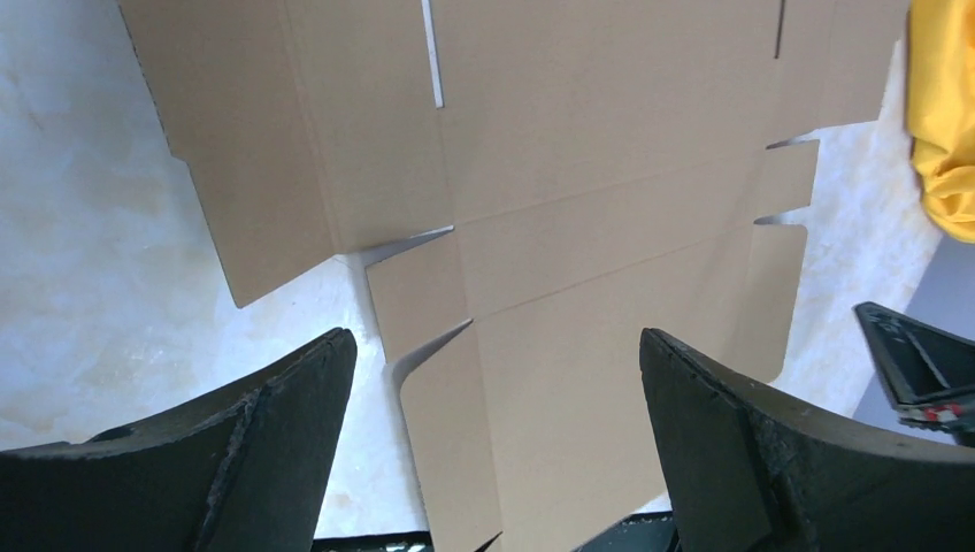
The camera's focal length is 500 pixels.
Compared with the fingertips, the plain brown corrugated cardboard box at pixel [593, 166] sits off to the side by 5.9 cm to the right.
The gripper's remaining advance to be level with the plain brown corrugated cardboard box at pixel [593, 166] is 16.5 cm.
